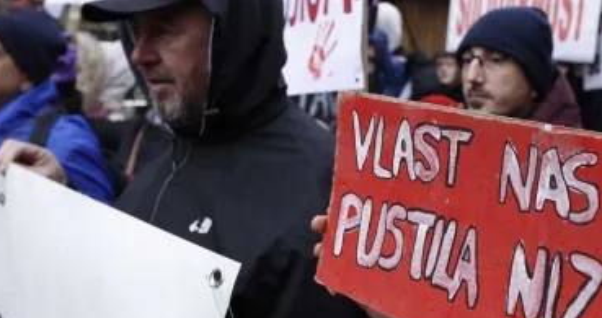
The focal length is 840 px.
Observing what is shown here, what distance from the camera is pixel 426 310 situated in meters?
1.10

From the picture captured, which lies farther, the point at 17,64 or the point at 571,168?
the point at 17,64

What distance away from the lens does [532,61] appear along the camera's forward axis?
2.80m

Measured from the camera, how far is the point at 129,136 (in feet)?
12.9

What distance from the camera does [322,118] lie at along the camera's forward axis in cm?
408

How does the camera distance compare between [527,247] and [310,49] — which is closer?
[527,247]

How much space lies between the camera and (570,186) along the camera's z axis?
36.0 inches

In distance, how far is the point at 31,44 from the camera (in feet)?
9.24

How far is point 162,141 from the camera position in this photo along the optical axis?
379cm

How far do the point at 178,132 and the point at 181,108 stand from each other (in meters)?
0.07

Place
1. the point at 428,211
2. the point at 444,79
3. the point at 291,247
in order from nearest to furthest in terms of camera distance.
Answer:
1. the point at 428,211
2. the point at 291,247
3. the point at 444,79

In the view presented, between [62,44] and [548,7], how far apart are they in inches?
94.5

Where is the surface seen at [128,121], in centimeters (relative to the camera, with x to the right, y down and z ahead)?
(-81, -18, 410)

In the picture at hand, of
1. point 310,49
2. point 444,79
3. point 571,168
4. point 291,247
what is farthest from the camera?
point 444,79

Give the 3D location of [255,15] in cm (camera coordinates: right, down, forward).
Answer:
(-10, -31, 182)

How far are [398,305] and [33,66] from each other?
1.99 meters

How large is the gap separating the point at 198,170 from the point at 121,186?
90 cm

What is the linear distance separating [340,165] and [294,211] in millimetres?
389

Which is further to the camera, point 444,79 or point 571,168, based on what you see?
point 444,79

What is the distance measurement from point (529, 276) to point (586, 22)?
3229 mm

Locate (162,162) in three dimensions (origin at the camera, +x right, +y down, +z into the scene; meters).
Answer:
(-0.31, 0.01, 1.96)

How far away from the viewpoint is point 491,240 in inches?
40.1

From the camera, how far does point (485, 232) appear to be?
103cm
